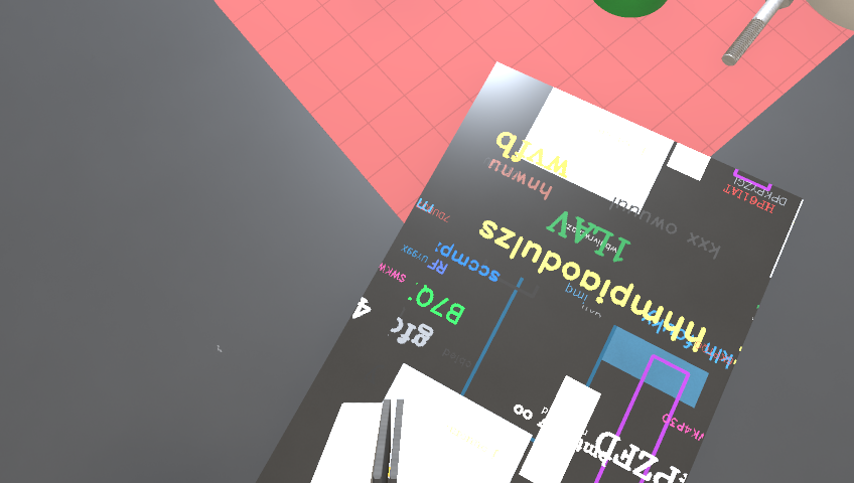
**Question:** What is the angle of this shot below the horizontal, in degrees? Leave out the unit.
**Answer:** 75

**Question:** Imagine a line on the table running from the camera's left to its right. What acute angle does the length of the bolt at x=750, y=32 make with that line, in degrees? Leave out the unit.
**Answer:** 50

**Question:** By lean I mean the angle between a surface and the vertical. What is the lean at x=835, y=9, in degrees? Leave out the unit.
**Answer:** 7

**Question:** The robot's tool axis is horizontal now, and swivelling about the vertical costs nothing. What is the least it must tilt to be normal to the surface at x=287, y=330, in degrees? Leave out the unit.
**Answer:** 90

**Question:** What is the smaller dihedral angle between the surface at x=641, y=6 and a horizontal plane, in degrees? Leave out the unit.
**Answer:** 84

